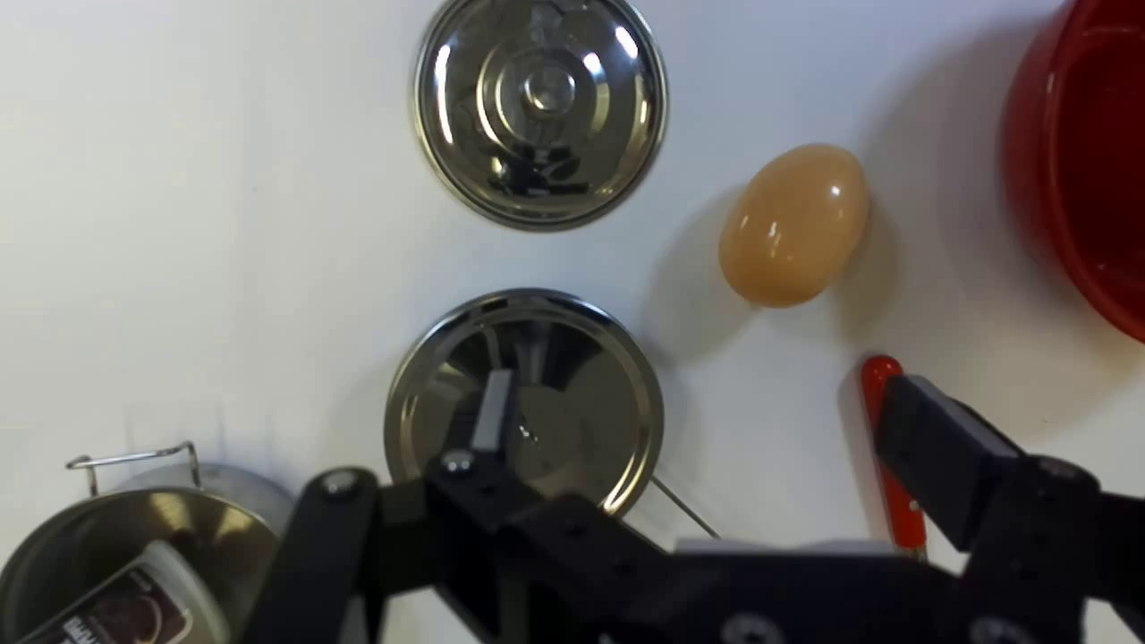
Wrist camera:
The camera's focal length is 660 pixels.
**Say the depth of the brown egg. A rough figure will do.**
22 cm

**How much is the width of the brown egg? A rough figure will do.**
4 cm

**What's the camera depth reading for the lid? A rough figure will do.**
24 cm

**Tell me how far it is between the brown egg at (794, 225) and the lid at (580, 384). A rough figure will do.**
9 cm

